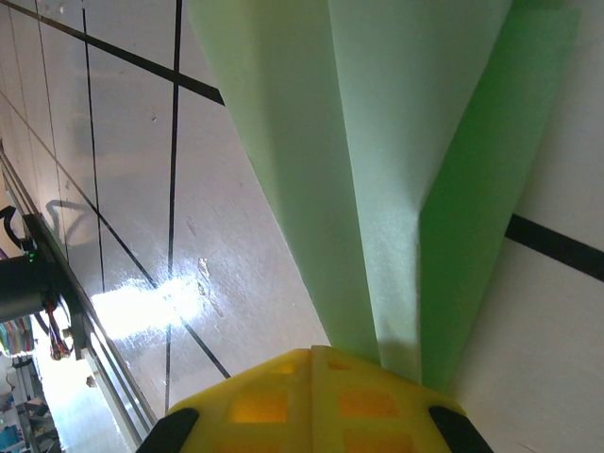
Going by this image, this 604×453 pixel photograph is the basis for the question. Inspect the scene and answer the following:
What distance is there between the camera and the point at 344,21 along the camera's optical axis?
0.229 feet

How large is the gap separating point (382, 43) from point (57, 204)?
0.345m

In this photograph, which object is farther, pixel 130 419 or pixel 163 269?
pixel 130 419

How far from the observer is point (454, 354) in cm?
7.1

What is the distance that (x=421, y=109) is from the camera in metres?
0.063

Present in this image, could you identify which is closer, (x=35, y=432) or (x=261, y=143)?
(x=261, y=143)

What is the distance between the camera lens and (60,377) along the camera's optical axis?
0.538m

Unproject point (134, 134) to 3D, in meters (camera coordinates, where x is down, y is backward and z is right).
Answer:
(-0.043, -0.166, -0.075)

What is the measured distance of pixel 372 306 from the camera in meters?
0.080

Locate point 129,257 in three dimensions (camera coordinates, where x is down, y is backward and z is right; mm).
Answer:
(15, -204, -94)

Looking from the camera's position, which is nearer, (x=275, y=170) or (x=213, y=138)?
(x=275, y=170)

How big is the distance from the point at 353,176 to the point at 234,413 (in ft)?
0.164

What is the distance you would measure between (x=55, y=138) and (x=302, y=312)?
27.4cm

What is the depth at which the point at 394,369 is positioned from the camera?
0.260 ft

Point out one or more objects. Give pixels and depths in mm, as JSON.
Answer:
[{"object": "paper plane", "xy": [377, 142], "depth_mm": 71}]

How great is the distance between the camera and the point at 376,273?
7.7cm

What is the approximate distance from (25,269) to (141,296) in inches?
9.77

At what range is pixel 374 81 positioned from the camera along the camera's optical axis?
2.70 inches
